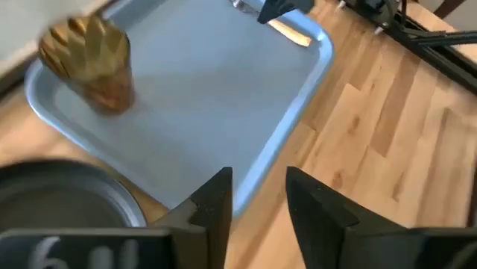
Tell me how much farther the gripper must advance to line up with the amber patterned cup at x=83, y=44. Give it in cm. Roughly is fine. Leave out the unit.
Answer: 20
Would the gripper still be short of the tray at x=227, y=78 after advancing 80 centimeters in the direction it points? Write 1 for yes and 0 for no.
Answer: 0
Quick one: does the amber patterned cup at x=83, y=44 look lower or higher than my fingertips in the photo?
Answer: higher
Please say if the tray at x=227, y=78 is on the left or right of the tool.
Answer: left
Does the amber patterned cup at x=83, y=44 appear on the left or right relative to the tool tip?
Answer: left
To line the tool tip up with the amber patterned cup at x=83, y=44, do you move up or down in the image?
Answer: up
